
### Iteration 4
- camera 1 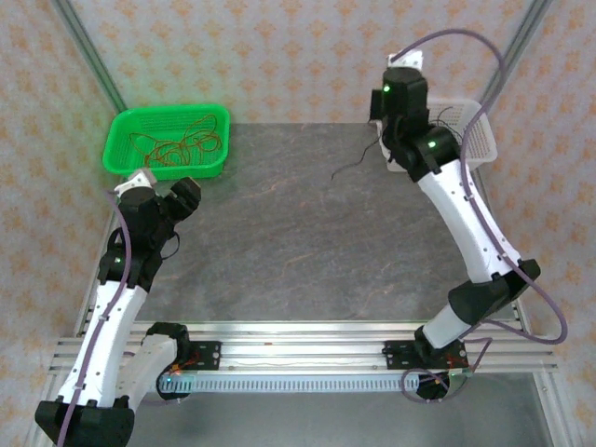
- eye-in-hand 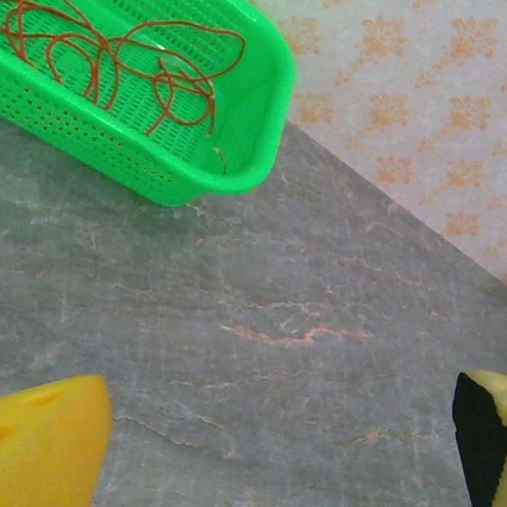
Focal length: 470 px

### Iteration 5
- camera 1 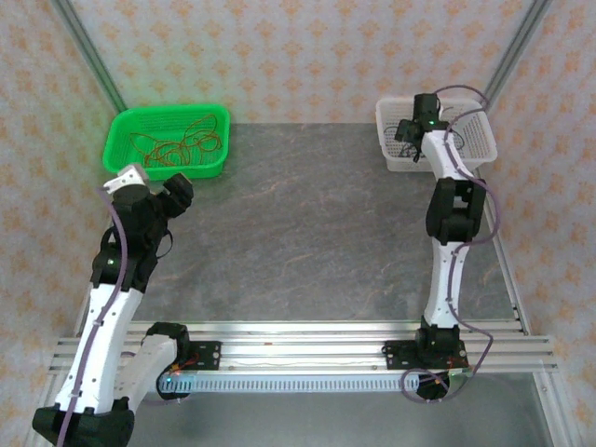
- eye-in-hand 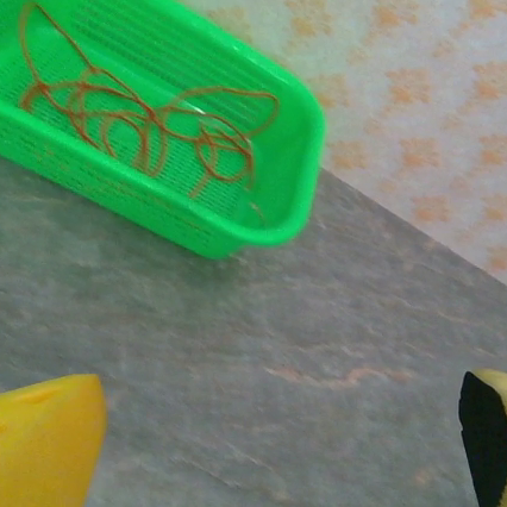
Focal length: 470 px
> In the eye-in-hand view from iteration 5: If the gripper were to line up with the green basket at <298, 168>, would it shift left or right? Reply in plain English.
I'd say right.
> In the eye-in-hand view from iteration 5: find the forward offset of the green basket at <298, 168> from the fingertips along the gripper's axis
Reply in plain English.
Around 0.392 metres forward.
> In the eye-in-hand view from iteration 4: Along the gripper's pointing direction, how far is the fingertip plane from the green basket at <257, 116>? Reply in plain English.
Something like 0.390 metres.
